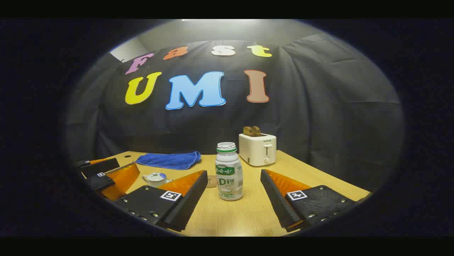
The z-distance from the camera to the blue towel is 17.9in.
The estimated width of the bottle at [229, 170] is 2.1in.
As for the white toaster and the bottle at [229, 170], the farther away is the white toaster.
